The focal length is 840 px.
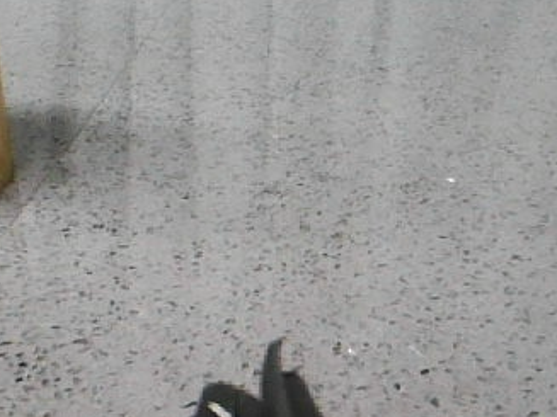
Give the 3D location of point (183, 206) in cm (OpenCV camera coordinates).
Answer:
(-3.3, -0.1, 29.2)

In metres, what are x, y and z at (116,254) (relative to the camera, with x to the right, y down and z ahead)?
(-0.051, 0.015, 0.264)

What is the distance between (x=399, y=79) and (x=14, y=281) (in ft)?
0.722

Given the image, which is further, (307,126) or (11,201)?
(307,126)

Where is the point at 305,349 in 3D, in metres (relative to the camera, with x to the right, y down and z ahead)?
(0.007, 0.038, 0.228)

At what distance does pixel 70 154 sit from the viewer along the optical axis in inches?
12.74

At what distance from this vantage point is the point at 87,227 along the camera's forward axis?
0.911 ft

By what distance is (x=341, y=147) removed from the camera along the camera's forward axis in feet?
1.107

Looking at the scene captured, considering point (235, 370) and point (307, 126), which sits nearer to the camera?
point (235, 370)

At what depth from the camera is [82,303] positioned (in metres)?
0.242

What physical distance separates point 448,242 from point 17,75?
22.4 centimetres

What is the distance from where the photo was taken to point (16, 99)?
0.368m

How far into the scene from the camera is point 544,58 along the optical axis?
0.431m

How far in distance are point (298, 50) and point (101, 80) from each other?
104 millimetres

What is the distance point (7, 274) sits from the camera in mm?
253

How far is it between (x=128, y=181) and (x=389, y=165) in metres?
0.099

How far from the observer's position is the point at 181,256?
26.5 cm

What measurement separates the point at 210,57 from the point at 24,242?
0.181 m

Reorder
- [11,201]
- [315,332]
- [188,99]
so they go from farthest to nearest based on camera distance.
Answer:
[188,99] > [11,201] > [315,332]

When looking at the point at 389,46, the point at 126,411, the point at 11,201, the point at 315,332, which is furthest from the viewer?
the point at 389,46

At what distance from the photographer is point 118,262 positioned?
26.1cm

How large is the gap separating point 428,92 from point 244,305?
0.182 meters

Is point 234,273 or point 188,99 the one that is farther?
point 188,99
